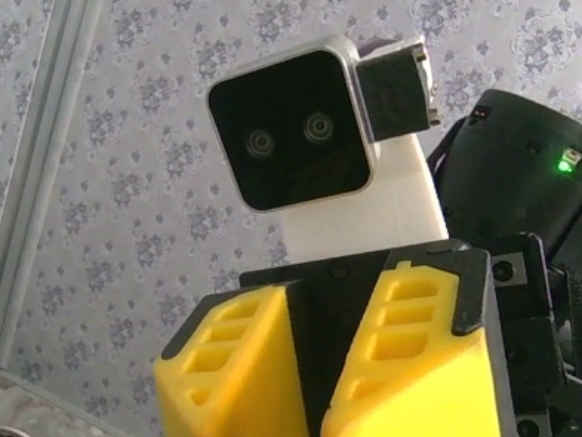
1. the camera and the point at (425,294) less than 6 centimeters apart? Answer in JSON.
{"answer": false}
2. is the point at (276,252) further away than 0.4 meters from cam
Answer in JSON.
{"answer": true}
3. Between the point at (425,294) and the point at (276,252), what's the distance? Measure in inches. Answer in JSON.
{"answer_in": 23.8}
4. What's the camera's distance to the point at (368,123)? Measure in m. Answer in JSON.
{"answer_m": 0.170}
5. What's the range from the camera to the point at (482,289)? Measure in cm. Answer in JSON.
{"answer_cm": 12.7}
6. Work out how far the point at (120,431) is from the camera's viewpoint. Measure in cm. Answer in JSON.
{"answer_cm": 79.1}
